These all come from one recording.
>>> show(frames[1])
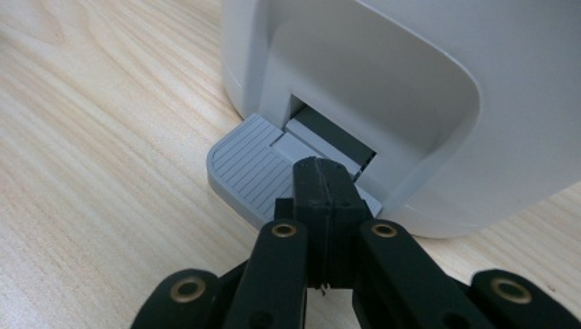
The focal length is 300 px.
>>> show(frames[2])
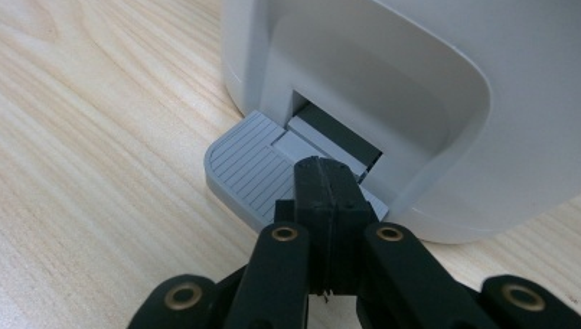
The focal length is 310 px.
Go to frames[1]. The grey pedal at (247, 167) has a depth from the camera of twelve centimetres.
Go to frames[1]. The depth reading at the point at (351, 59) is nine centimetres.
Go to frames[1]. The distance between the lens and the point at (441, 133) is eight centimetres.
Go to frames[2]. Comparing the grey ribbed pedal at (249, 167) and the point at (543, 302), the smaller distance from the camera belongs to the point at (543, 302).
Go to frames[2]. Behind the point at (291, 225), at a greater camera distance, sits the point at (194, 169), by six centimetres.
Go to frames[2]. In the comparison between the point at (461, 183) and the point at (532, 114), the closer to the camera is the point at (532, 114).
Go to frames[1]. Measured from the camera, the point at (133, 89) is fourteen centimetres away.
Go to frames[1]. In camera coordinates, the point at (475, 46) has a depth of six centimetres.
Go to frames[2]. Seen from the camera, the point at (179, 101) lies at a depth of fifteen centimetres.
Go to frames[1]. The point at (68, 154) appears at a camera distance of twelve centimetres.
